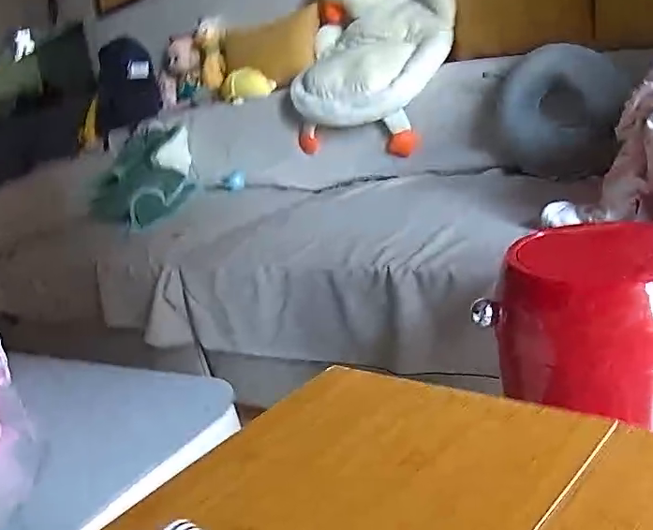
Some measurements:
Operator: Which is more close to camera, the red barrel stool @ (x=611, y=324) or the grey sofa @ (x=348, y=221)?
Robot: the red barrel stool
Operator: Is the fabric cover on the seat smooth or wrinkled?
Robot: It is wrinkled.
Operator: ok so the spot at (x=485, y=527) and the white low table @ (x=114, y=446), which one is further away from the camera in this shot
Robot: the white low table @ (x=114, y=446)
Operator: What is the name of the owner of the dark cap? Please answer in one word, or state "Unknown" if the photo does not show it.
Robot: Unknown
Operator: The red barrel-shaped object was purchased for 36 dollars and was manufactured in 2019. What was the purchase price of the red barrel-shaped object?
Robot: The red barrel-shaped object was purchased for 36 dollars.
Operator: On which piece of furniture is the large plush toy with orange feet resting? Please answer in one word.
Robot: Sofa
